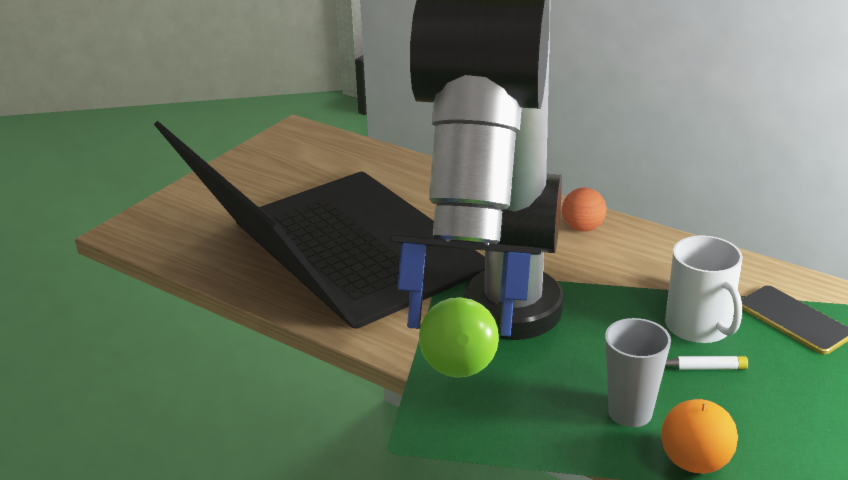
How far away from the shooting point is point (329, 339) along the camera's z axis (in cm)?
141.3

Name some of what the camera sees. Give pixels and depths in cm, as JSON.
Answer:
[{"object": "mug", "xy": [702, 291], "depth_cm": 134.4}, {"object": "laptop", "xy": [341, 240], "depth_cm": 159.5}]

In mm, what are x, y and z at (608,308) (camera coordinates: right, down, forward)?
(252, 94, 1455)

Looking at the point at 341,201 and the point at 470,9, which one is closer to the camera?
the point at 470,9

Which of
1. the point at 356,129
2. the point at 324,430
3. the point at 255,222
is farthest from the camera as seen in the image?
the point at 356,129

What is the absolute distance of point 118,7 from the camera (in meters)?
3.922

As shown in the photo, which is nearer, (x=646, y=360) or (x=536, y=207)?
(x=646, y=360)

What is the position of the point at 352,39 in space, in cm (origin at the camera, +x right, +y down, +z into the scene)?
(-26.9, -75.3, 400.4)

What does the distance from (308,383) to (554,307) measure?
55.34 inches

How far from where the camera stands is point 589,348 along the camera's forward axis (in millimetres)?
1382

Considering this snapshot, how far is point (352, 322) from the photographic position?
141.7 cm

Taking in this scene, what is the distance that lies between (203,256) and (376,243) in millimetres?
259

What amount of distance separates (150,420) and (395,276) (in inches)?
51.75

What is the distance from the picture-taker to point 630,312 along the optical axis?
4.743 ft

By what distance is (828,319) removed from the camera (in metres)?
1.407

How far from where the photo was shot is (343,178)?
175.8 centimetres

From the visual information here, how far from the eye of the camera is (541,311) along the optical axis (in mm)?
1394

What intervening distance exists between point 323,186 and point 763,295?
70.7cm
